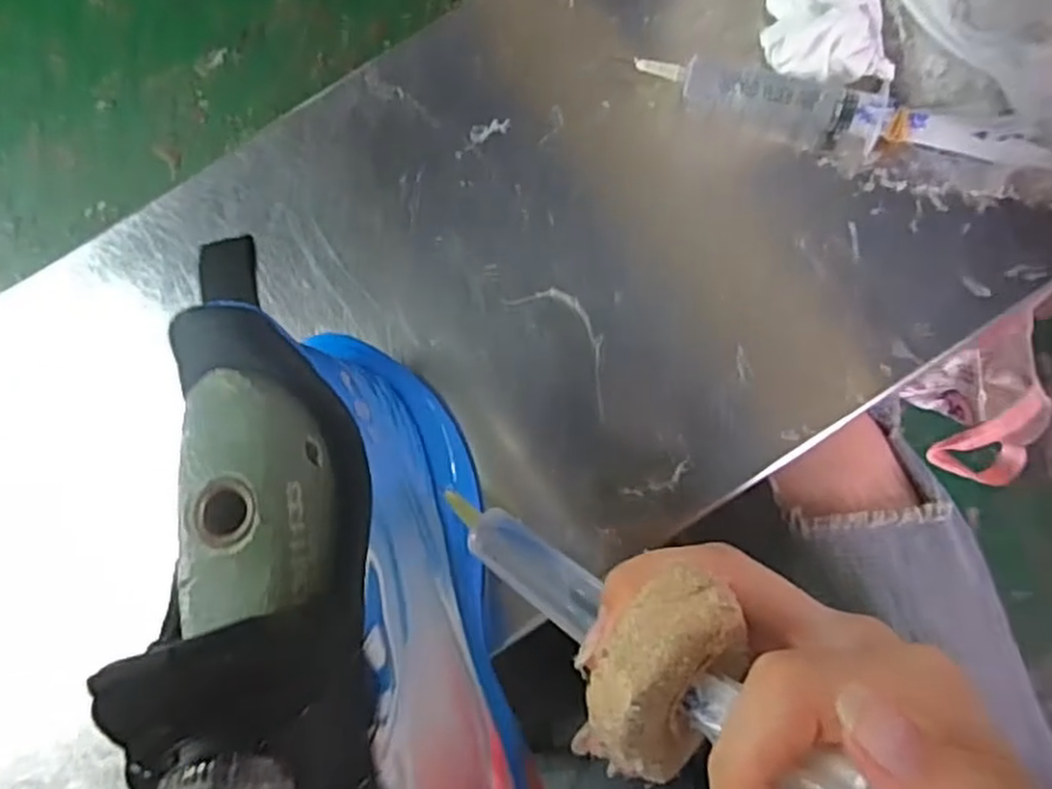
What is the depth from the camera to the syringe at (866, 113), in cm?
29.6
